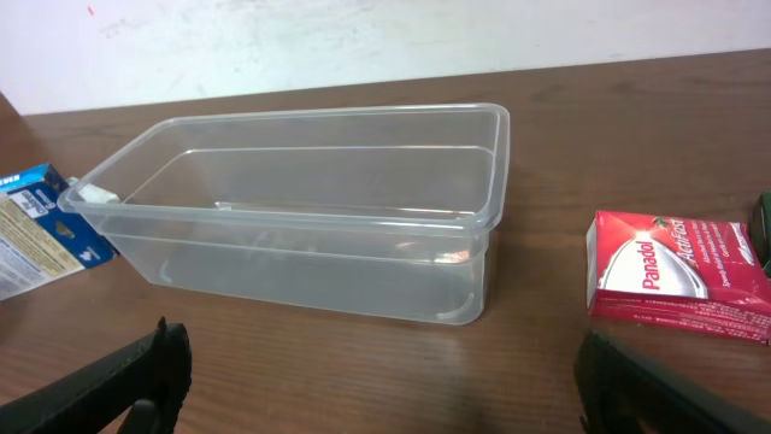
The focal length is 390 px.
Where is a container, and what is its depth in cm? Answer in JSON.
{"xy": [289, 252], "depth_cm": 23.5}
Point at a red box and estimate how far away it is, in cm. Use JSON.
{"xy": [681, 277], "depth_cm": 21.6}
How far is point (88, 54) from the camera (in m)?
0.695
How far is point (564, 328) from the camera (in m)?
0.240
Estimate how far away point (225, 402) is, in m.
0.245
